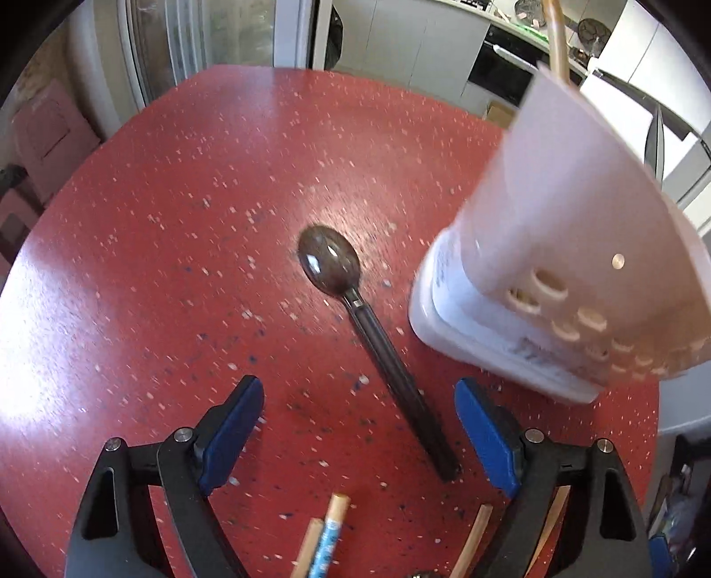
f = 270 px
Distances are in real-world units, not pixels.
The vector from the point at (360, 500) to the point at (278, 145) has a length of 10.2 in.
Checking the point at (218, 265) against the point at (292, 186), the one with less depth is the point at (218, 265).
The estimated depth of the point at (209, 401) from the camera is 4.6 in.
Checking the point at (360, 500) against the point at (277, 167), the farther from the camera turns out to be the point at (277, 167).
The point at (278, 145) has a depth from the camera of 7.9 in.
